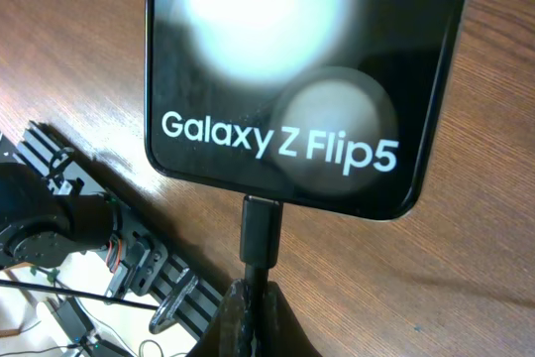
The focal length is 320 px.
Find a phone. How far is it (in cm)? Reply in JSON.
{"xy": [296, 83], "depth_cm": 6.9}
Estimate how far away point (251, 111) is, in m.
0.074
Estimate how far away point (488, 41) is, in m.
0.271
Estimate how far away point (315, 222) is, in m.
0.317
